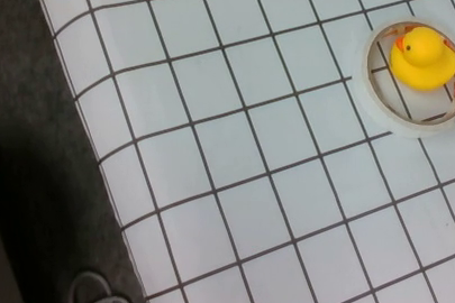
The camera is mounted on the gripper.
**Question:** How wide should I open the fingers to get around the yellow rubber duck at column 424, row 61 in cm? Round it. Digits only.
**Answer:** 5

